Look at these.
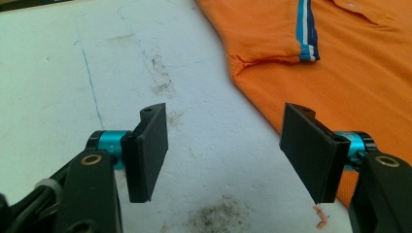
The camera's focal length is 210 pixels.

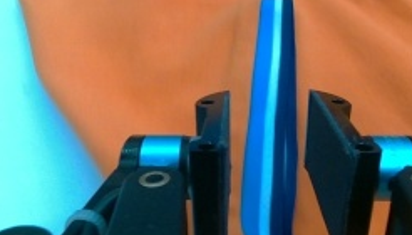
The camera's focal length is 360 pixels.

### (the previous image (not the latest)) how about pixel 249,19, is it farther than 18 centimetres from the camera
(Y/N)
Y

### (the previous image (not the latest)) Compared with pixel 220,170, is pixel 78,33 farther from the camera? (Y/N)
Y

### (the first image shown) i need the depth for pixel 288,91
approx. 16.6 centimetres

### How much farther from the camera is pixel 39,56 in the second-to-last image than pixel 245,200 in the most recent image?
7.9 centimetres

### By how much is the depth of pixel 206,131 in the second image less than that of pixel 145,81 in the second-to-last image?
9.7 centimetres

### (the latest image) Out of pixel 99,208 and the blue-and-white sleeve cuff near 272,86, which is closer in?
pixel 99,208

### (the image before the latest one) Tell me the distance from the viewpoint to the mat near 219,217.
approx. 11.0 centimetres

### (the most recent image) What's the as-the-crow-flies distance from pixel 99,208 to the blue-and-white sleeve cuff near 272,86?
approx. 9.9 centimetres

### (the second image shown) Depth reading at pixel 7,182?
approx. 16.1 centimetres

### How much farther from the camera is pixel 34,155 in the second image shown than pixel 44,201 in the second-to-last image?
10.4 centimetres

